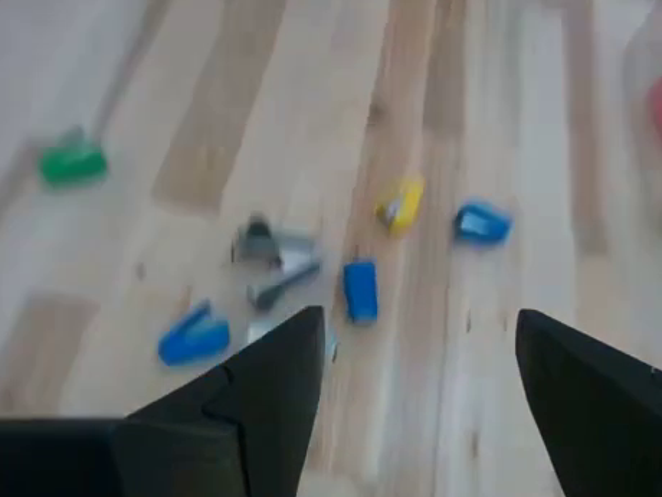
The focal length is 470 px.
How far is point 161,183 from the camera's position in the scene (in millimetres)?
331

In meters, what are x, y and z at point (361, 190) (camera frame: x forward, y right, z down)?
(0.345, 0.024, -0.043)

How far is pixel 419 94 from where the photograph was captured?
38.9 centimetres

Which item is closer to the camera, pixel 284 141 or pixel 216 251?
pixel 216 251

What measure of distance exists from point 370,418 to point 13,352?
0.206m

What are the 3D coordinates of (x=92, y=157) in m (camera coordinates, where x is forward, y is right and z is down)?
(0.317, -0.153, -0.059)

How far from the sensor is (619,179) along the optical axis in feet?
1.234

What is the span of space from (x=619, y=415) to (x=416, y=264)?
0.864 feet

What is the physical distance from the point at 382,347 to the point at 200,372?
0.363ft

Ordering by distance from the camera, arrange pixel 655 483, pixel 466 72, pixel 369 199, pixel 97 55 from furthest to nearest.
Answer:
pixel 466 72 → pixel 97 55 → pixel 369 199 → pixel 655 483

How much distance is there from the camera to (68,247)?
30.6 cm

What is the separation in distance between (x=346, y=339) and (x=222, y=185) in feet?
0.452

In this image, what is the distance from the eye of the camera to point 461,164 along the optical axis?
365 millimetres

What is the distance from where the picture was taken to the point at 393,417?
0.283 m

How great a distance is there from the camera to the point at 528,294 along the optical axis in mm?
325

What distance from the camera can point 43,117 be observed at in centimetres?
34.1

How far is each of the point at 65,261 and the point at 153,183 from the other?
0.072 meters

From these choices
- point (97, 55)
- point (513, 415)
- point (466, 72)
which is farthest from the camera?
point (466, 72)

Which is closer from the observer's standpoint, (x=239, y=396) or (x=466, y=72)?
(x=239, y=396)

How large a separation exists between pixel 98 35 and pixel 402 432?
366mm

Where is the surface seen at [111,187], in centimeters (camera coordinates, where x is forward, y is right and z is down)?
(32.5, -14.5, -4.0)

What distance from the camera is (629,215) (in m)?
0.363
